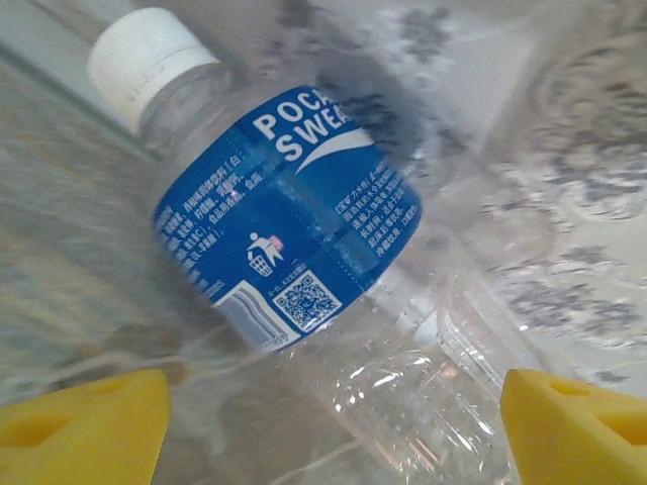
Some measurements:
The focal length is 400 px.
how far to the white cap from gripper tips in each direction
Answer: Left: 4.6 cm / up: 7.3 cm / forward: 3.7 cm.
